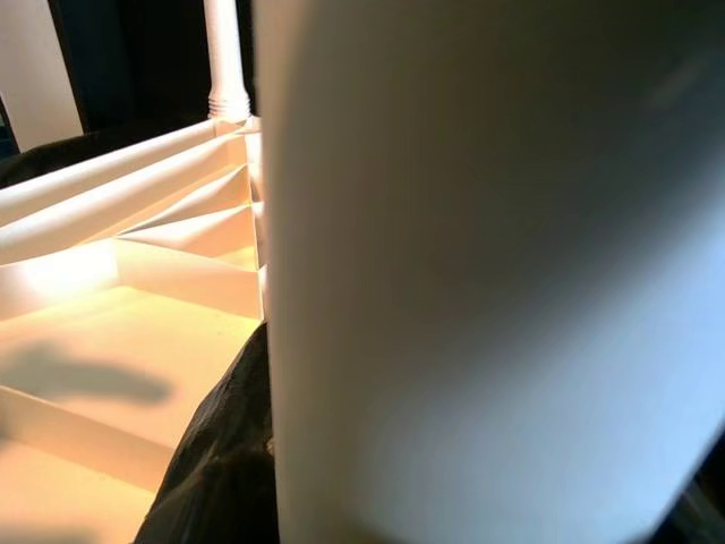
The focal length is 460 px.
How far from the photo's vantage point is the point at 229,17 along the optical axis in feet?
1.37

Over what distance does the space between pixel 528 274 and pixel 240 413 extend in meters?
0.04

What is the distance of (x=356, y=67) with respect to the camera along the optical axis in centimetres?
4.7

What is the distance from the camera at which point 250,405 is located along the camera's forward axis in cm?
6.7

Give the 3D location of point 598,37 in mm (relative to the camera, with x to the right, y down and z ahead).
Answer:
(22, -21, 42)

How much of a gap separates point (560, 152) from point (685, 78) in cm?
1.3

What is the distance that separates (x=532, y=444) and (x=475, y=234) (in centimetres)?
3.0

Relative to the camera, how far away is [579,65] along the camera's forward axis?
0.04 meters

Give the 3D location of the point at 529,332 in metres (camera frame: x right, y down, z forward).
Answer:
(0.019, 0.008, 0.052)

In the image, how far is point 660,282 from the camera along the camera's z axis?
2.01 inches

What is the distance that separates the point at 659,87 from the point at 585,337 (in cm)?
2.7

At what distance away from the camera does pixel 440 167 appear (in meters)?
0.05

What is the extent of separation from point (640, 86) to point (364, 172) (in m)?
0.03

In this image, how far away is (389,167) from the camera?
4.9cm

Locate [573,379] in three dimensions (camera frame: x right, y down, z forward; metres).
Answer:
(0.026, 0.014, 0.055)

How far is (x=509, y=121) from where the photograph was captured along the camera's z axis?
46 millimetres

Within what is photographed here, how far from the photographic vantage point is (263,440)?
0.06m

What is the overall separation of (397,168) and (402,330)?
0.02 m
